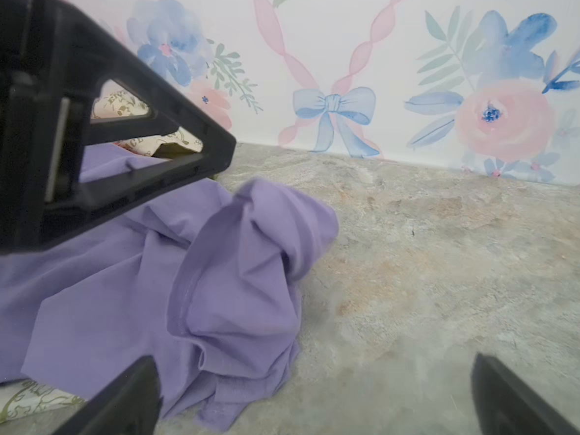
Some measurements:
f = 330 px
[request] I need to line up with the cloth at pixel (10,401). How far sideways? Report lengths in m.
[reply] left: 0.231
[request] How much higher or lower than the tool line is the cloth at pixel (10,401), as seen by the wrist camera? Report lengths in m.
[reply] down: 0.163
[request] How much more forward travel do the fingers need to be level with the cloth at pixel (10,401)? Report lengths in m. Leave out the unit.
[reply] 0.095
